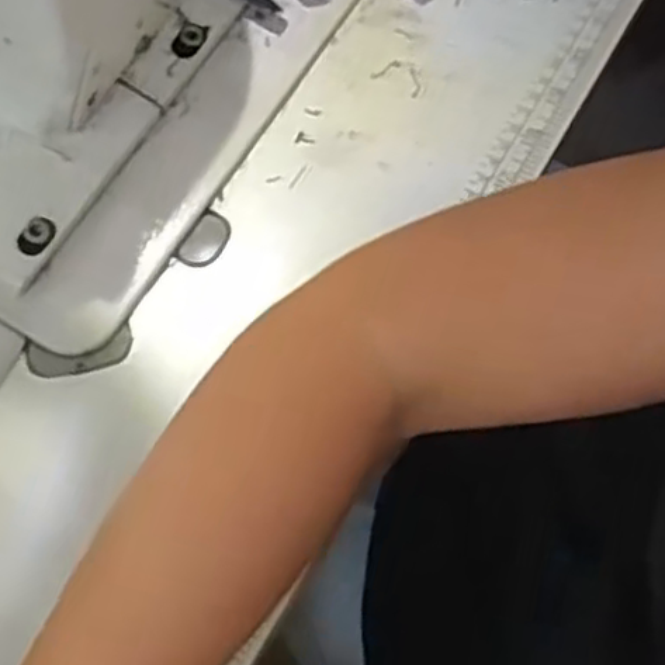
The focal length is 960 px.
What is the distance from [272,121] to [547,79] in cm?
12.8

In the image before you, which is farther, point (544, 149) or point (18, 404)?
point (544, 149)

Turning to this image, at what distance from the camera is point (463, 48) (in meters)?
0.45

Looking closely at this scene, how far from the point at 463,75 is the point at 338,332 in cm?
19.0

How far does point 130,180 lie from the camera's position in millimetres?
405

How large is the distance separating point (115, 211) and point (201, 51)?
3.26 inches

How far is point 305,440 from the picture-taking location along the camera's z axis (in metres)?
0.30

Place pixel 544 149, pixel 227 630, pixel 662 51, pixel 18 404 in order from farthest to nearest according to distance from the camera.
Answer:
pixel 662 51, pixel 544 149, pixel 18 404, pixel 227 630

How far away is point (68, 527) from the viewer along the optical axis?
1.221 ft

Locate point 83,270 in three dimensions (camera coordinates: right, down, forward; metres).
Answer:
(-0.102, -0.025, 0.393)

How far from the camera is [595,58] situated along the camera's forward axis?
44.3 cm

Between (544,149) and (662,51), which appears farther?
(662,51)

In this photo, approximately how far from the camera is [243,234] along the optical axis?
41.0cm

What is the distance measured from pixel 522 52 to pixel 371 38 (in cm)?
7.0

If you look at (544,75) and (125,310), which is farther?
(544,75)

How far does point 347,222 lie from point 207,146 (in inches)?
2.80

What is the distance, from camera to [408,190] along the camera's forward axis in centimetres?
41.9

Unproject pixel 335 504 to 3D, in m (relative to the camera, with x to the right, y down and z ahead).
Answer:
(0.001, 0.054, 0.307)

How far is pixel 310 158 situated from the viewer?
1.387 ft

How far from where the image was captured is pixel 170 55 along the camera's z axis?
0.42 metres

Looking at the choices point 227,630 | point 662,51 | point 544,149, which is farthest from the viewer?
point 662,51

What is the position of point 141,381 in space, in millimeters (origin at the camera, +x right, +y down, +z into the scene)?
(-77, 20, 388)

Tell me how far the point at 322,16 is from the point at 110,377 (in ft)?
0.64
